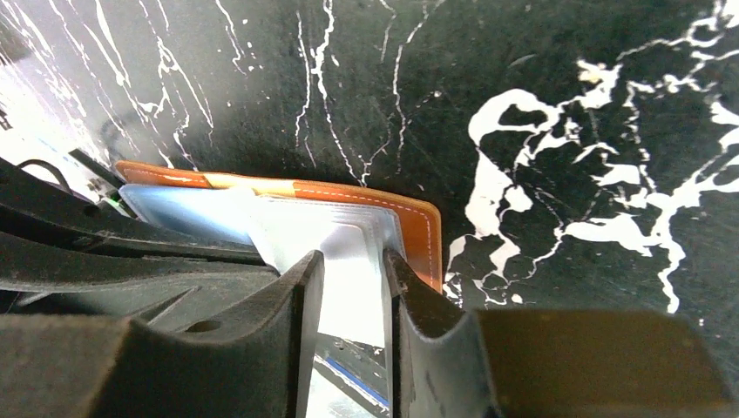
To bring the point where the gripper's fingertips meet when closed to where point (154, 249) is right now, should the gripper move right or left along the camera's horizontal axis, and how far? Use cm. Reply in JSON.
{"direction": "left", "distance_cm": 8.3}

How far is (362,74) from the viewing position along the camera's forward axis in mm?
107

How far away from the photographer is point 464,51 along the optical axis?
8.6cm

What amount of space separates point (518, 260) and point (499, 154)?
1.50 inches

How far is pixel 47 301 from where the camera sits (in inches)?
5.58

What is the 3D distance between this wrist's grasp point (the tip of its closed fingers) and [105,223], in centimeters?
10.3

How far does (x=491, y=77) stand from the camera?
0.283ft

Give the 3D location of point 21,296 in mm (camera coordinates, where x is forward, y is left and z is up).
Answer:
(133, 124, -30)

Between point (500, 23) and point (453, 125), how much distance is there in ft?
0.092

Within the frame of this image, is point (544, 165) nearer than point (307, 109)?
Yes

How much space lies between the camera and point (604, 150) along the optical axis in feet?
0.268

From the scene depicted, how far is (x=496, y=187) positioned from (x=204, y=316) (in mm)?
145

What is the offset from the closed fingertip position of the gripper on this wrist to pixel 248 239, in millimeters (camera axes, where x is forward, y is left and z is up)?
(24, 48, 6)

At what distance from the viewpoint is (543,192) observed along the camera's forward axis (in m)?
0.097

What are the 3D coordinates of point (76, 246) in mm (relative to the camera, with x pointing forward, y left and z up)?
(147, 116, -13)

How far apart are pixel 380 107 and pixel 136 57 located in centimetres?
14.2

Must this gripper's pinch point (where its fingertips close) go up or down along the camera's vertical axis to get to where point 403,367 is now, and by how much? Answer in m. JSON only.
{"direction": "down", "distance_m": 0.021}

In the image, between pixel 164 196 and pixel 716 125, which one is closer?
pixel 716 125

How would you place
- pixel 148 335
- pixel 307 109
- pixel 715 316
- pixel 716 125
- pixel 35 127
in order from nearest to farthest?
pixel 148 335 → pixel 716 125 → pixel 715 316 → pixel 307 109 → pixel 35 127

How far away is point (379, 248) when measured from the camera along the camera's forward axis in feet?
0.475

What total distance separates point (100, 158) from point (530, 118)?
0.390 m

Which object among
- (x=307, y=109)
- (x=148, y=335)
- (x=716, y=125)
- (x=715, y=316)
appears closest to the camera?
(x=148, y=335)

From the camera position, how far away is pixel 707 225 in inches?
3.11

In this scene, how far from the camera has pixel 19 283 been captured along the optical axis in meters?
0.123

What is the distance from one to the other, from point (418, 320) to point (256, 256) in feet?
0.379

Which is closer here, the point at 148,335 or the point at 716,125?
the point at 148,335

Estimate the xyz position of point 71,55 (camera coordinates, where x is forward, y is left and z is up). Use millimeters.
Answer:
(227, 181, 96)
